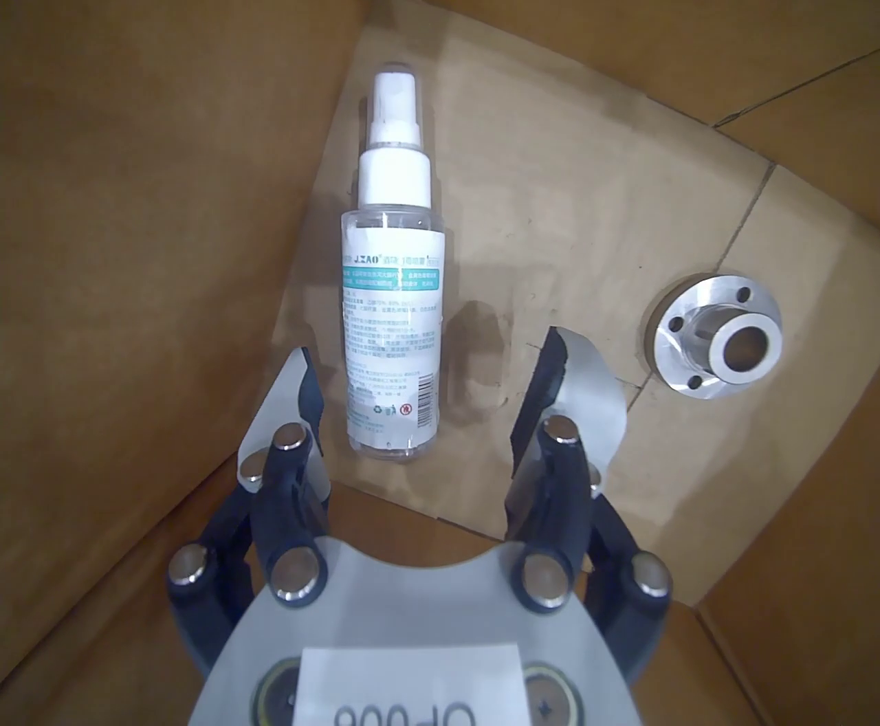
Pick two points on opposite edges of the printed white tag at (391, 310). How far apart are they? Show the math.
Real size ≈ 8.1 cm
Endpoints: (386, 449), (394, 229)
Size in the image = √((394 - 386)² + (449 - 229)²) = 220 px
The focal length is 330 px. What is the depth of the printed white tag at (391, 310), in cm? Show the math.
Distance from the camera = focal length · real size / size in the image = 330 · 8.1 / 220 = 12.2 cm
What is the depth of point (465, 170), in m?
0.135
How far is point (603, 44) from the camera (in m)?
0.107
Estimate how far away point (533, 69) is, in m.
0.123
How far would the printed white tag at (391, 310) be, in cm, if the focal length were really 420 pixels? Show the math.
Distance from the camera = focal length · real size / size in the image = 420 · 8.1 / 220 = 15.5 cm
